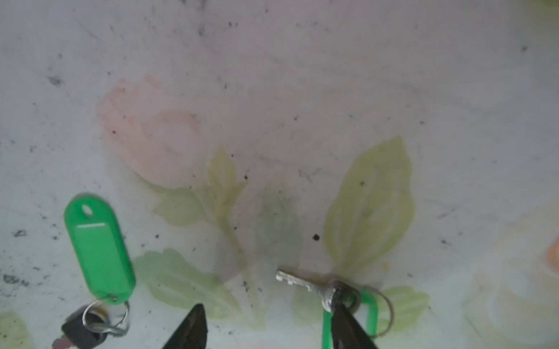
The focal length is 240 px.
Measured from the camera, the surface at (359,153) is 9 cm away.
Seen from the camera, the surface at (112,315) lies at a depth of 11 cm.
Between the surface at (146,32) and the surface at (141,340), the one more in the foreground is the surface at (146,32).
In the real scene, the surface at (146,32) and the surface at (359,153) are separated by 8 cm, point to point.
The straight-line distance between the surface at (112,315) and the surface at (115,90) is 10 cm.
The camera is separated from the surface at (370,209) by 9 cm.
